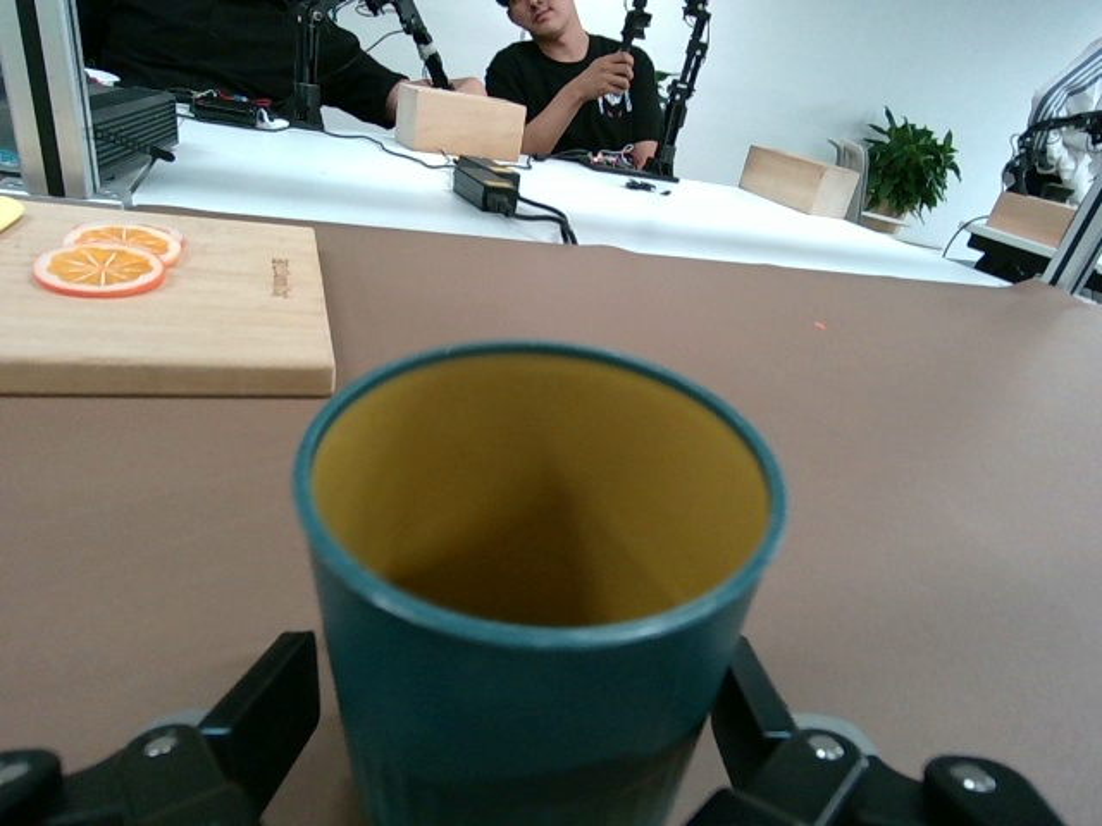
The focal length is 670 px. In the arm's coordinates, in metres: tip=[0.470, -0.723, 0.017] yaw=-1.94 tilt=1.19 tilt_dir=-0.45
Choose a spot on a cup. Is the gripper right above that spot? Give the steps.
Cup: pixel (544, 520)
Spot straight below the gripper: (514, 672)
Error right in the picture ≈ 0.001 m
Error up in the picture ≈ 0.007 m
Picture right, in the arm's axes = (cos(yaw), sin(yaw)) = (cos(-1.94), sin(-1.94)) = (-0.361, -0.933)
Picture up, in the arm's axes = (-sin(yaw), cos(yaw)) = (0.933, -0.361)
Move = error right × picture right + error up × picture up = 0.001 × (-0.361, -0.933) + 0.007 × (0.933, -0.361) = (0.006, -0.003) m
New position = tip + move = (0.470, -0.723) + (0.006, -0.003) = (0.476, -0.726) m
Distance to move = √(0.006² + (-0.003)²) = 0.007 m
Lined up (within 0.02 m)? 0.007 < 0.02, so yes
